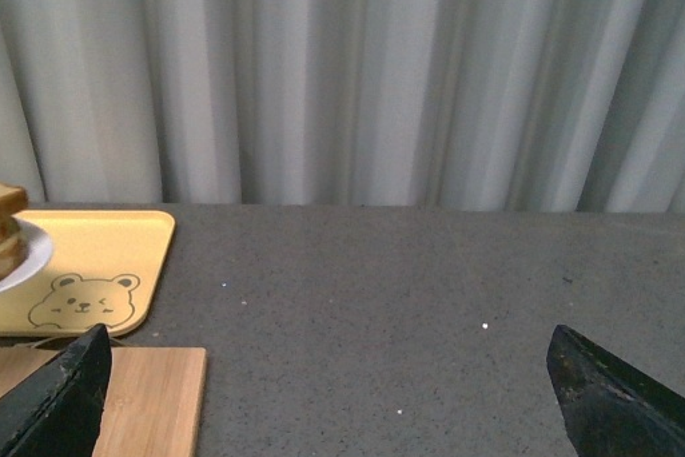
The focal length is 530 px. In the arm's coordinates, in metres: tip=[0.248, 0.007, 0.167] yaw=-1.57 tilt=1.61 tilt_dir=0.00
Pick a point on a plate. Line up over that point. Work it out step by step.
Plate: pixel (35, 254)
Spot straight below the gripper: below the picture
Error right in the picture ≈ -0.209 m
Error up in the picture ≈ 0.291 m
Picture right, in the arm's axes = (cos(yaw), sin(yaw)) = (cos(-1.57), sin(-1.57)) = (0.001, -1.000)
Picture up, in the arm's axes = (-sin(yaw), cos(yaw)) = (1.000, 0.001)
Move = error right * picture right + error up * picture up = -0.209 * (0.001, -1.000) + 0.291 * (1.000, 0.001) = (0.291, 0.209) m
Target = tip + move = (0.248, 0.007) + (0.291, 0.209) = (0.539, 0.216) m
Length of the move = sqrt(0.291^2 + 0.209^2) = 0.358 m
Already lined up (within 0.02 m)? 0.358 >= 0.02, so no
